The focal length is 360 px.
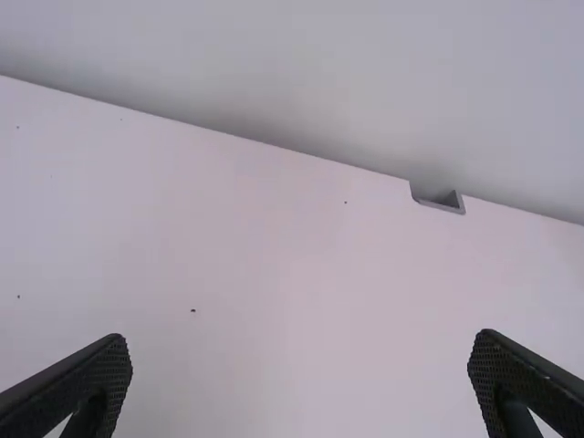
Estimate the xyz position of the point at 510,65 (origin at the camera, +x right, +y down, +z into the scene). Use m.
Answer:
(0.183, -0.137, 0.307)

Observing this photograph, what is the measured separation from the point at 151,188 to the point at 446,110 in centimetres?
28.4

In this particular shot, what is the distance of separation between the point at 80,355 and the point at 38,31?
0.346 meters

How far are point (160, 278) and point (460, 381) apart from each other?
243 mm

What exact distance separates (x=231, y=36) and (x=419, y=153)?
22.7cm

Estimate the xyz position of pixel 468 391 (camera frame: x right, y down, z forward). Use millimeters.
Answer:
(132, 133, 276)

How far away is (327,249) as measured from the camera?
0.311 meters

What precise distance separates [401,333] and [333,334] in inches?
2.32

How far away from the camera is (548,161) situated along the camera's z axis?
391 mm

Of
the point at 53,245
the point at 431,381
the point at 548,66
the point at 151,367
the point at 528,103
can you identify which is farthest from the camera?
the point at 528,103

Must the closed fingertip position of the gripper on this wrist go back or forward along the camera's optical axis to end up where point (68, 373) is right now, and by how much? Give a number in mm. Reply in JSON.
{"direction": "back", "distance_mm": 24}

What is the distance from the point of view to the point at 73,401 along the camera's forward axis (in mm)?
72

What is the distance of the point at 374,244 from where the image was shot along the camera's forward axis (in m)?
0.331

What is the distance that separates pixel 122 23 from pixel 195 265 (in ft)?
0.699

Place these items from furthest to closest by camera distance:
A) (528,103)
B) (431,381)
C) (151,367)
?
(528,103) → (431,381) → (151,367)

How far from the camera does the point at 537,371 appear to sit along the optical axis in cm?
7.0

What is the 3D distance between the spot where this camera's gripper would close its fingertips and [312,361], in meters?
0.171

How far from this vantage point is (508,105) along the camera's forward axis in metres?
0.339

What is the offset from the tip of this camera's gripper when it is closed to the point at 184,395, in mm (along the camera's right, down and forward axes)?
(-71, 72, 123)

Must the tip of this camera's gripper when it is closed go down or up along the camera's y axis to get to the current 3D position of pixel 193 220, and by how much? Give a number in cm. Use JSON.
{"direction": "up", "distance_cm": 3.6}

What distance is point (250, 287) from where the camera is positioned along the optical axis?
0.886 ft

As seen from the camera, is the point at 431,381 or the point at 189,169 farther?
the point at 189,169

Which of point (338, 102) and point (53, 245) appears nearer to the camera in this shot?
point (53, 245)

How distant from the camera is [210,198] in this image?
30.5 centimetres

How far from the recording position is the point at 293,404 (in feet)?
0.765

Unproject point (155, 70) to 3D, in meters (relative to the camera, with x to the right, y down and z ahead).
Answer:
(-0.134, -0.141, 0.328)
